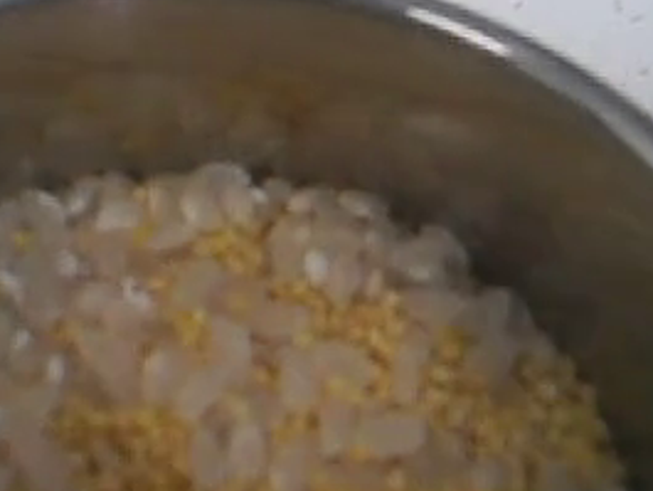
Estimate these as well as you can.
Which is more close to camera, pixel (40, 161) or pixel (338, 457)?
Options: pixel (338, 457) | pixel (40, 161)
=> pixel (338, 457)
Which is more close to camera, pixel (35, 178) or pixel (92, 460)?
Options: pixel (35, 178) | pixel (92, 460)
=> pixel (92, 460)
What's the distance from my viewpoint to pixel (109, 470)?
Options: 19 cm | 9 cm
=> 9 cm
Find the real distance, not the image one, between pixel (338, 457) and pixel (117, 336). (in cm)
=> 2 cm
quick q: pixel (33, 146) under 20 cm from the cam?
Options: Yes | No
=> Yes
